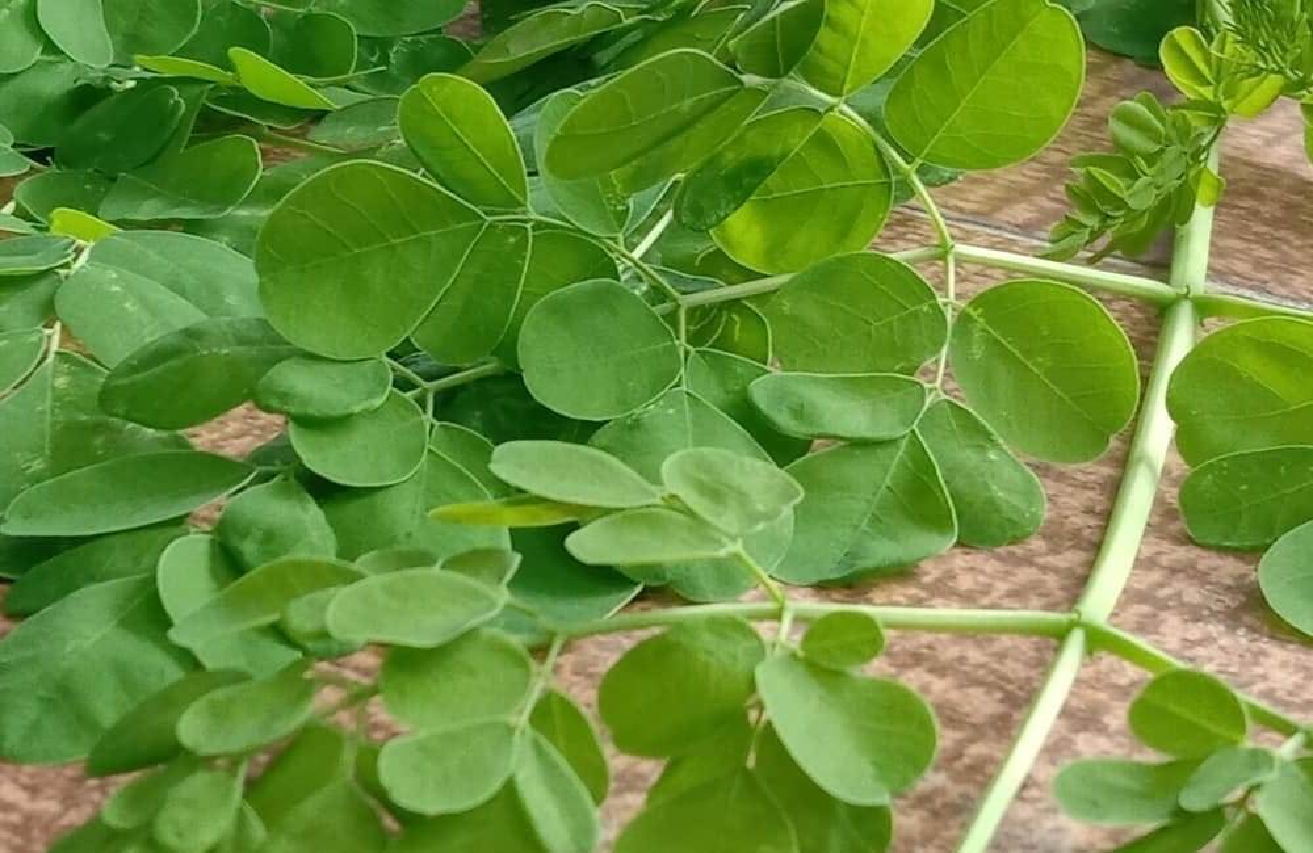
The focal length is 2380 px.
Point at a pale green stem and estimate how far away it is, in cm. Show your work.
Pixel: (1115, 533)
Edge pixels: (984, 848), (1209, 213)
Apparent size = √((1209 - 984)² + (848 - 213)²) = 674 px
Actual size ≈ 6.4 cm
Depth = focal length · actual size / apparent size = 2380 · 6.4 / 674 = 22.6 cm
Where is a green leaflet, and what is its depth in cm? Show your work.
Pixel: (360, 257)
Edge pixels: (265, 310), (462, 202)
Apparent size = √((462 - 265)² + (310 - 202)²) = 225 px
Actual size ≈ 2.0 cm
Depth = focal length · actual size / apparent size = 2380 · 2.0 / 225 = 21.2 cm
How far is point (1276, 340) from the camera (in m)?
0.225
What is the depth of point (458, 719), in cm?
17.5
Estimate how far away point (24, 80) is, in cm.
27.9
